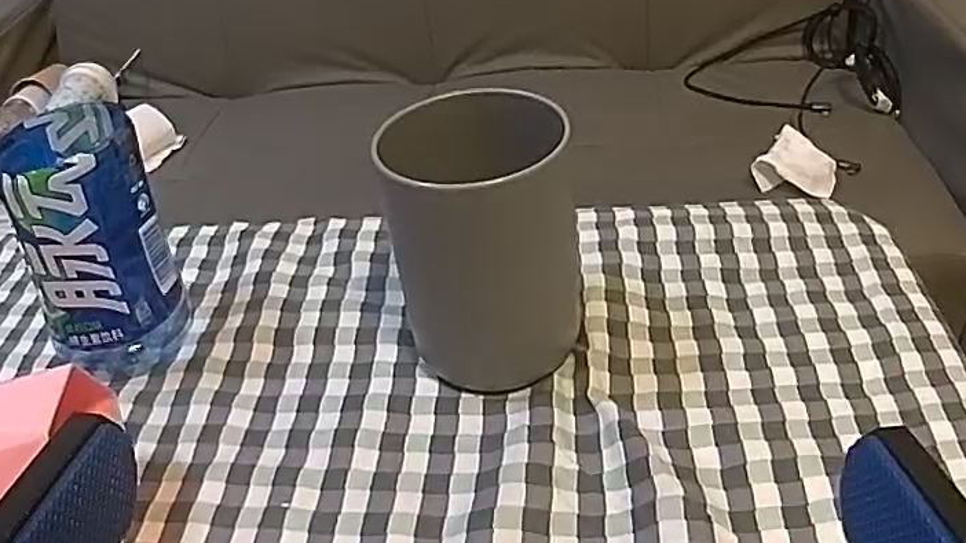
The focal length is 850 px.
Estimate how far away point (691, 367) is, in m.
0.332
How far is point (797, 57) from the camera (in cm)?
109.1
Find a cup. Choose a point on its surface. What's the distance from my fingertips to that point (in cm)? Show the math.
Where the fingertips would meet: at (500, 412), depth ≈ 12.9 cm
Cup: at (478, 241), depth ≈ 28.9 cm
Ahead = object depth - fingertip depth = 28.9 - 12.9 = 16.0 cm
Right of the fingertips ≈ -0.6 cm
Down from the fingertips ≈ -1.5 cm
Distance = √(ahead² + right² + down²) = √(16.0² + (-0.6)² + (-1.5)²) = 16.1 cm
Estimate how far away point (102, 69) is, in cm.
109.4
